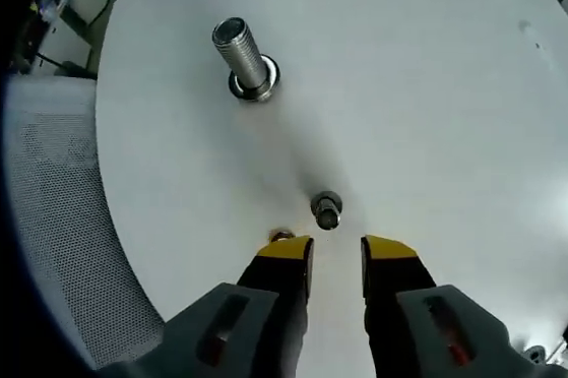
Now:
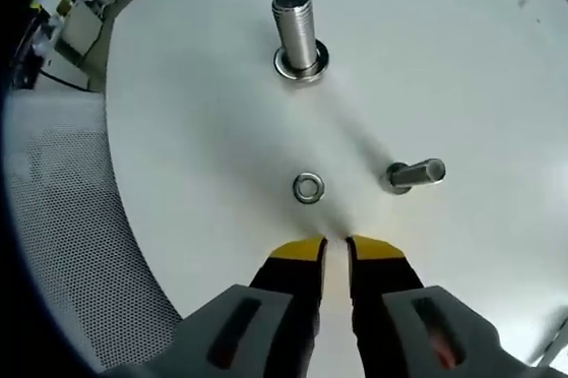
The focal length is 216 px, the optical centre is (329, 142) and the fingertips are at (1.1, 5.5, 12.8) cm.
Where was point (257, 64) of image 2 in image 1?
[220, 76]
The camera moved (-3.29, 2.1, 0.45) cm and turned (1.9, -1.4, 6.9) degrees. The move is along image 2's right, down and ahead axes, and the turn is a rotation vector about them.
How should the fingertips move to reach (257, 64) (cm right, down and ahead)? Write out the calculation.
Same point in image 1: (220, 76)
Lens distortion: too large to triangulate
Depth by eye ~ 14.6 cm
Right of the camera ~ -5.3 cm
Down from the camera ~ -5.8 cm
From the fingertips = (right, down, depth) - fingertips = (-5.3, -5.8, 14.6) - (1.1, 5.5, 12.8) = (-6.4, -11.3, 1.8) cm
Would closing now pinch that exact spot? no
